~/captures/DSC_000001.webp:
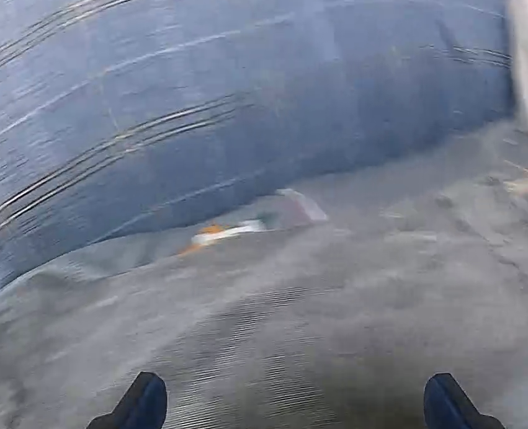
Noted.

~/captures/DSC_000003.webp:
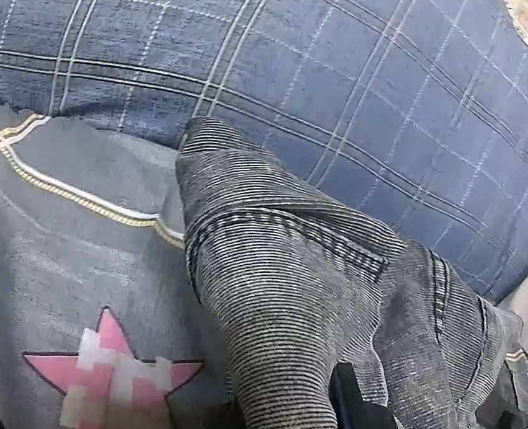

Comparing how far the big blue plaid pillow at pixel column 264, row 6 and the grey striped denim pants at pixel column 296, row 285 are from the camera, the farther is the big blue plaid pillow.
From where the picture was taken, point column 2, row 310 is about 0.180 m away.
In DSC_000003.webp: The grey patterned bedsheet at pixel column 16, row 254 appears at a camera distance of 0.213 m.
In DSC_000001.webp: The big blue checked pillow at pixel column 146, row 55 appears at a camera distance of 0.339 m.
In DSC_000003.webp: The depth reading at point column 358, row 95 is 0.409 m.
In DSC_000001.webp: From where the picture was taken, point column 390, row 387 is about 0.168 m away.
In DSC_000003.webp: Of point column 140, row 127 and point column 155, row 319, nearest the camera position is point column 155, row 319.
